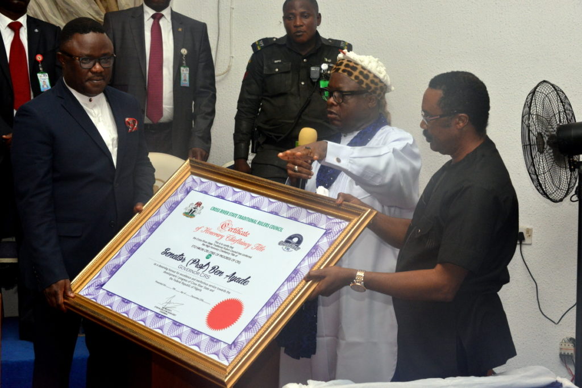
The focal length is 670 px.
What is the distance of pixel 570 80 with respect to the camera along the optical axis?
3.97 m

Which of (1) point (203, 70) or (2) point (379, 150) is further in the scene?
(1) point (203, 70)

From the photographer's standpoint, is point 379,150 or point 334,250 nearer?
point 334,250

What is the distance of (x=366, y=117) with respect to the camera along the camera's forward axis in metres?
2.85

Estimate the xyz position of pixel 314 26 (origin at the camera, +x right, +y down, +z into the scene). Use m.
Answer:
(0.15, -1.03, 4.16)

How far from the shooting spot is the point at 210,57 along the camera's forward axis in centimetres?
433

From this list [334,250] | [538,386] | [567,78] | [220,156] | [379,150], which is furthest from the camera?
[220,156]

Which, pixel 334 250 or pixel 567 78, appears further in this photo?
pixel 567 78

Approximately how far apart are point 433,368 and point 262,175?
207 centimetres

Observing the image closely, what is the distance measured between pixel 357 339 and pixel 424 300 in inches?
26.8

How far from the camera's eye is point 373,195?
2.80m

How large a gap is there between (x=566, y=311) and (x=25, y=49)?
139 inches

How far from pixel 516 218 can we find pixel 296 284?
0.76 meters

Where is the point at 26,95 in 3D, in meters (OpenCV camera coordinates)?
(-1.48, -0.55, 3.76)

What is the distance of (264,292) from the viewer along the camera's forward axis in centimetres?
220

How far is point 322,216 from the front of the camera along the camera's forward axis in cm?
233

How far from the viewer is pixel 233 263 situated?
2.32 meters

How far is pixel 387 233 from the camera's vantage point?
270 centimetres

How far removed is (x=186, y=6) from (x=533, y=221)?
3.11 meters

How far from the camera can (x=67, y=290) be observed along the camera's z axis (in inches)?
98.7

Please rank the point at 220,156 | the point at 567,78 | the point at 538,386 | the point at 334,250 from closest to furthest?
the point at 538,386 < the point at 334,250 < the point at 567,78 < the point at 220,156

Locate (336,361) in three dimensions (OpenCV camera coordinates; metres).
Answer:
(0.20, 0.72, 2.90)

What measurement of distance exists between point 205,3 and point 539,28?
2.56 metres
